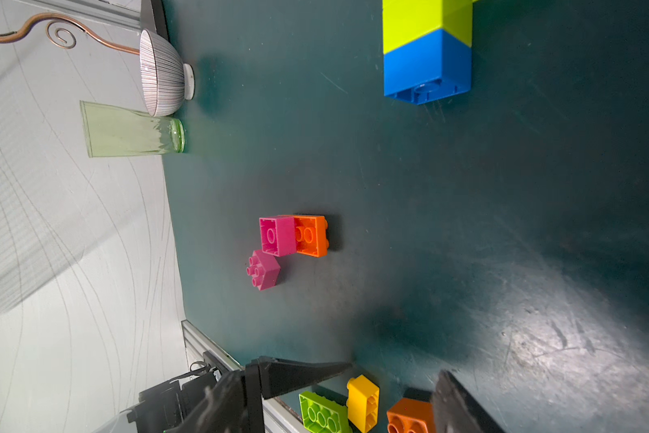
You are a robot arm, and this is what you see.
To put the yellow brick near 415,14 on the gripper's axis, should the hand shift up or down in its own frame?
Shift up.
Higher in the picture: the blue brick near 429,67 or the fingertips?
The blue brick near 429,67 is higher in the picture.
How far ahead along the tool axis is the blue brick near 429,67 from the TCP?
Looks like 8.2cm.
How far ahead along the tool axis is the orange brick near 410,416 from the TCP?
Looks like 4.5cm.
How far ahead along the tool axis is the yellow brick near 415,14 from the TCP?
Looks like 9.5cm.
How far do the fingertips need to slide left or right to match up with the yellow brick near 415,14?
Something like 3.7cm right.
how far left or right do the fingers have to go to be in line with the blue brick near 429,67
Something like 4.3cm right.
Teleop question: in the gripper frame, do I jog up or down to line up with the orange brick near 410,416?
Go down.
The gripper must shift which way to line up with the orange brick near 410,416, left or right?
Easy: right.
